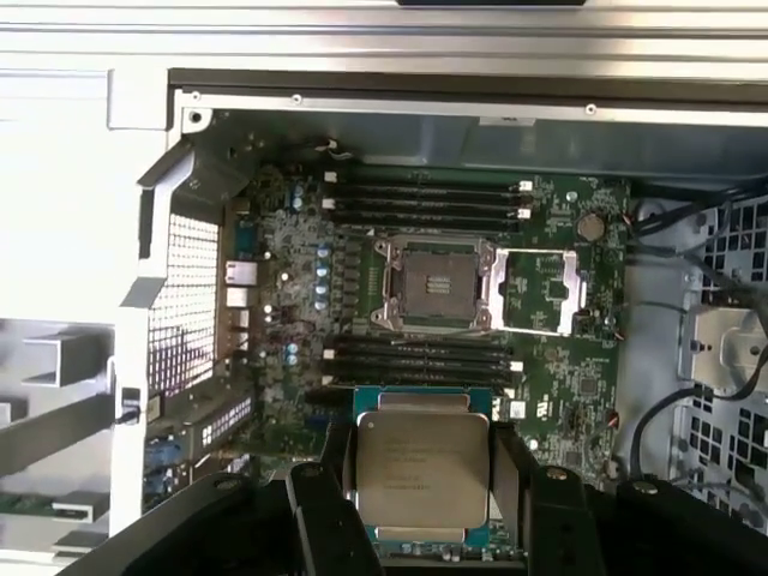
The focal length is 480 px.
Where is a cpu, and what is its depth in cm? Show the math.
Location: (421, 473)
Opposite edges: (418, 542), (421, 390)
Size in pixels = sqrt((421 - 418)^2 + (542 - 390)^2) = 152 px
Real size: about 4.9 cm
Depth = focal length * real size / size in pixels = 480 * 4.9 / 152 = 15.5 cm
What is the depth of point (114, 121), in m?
0.232
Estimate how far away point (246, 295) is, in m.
0.356
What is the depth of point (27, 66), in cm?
22.9
